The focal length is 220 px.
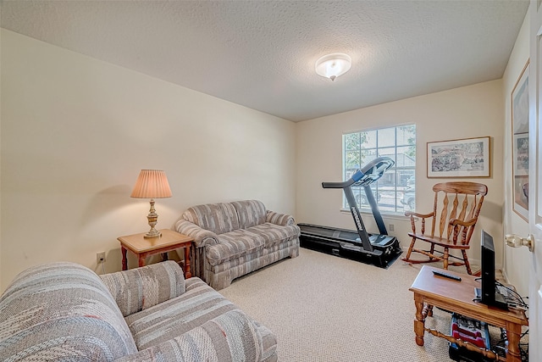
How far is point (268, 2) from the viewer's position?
1.57 meters

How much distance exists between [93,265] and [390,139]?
4487 millimetres

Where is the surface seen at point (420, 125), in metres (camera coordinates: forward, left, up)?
(3.38, -2.31, 0.86)

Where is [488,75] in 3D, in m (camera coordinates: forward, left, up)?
(2.69, -2.67, 1.30)

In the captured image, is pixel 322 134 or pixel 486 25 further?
pixel 322 134

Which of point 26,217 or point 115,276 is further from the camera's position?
point 26,217

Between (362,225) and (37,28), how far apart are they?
159 inches

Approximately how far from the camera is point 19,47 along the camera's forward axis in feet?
6.35

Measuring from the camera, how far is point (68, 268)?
1.04 m

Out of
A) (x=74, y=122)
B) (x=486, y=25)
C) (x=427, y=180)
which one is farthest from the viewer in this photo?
(x=427, y=180)

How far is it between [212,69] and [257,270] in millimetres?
2546

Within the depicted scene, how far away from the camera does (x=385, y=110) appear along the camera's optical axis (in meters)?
3.69

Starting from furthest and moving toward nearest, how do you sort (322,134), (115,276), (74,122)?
(322,134) > (74,122) > (115,276)

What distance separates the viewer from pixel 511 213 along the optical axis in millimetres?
2334

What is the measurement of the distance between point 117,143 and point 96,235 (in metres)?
1.02

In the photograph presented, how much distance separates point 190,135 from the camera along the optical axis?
3.10 metres

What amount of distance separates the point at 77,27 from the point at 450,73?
3879 mm

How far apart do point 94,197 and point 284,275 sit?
2314 mm

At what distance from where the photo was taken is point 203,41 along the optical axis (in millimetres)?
1999

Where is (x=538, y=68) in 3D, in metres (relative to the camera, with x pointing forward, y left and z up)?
(0.86, -1.05, 0.44)

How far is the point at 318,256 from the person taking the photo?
3.38 m

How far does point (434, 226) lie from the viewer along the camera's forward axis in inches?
125
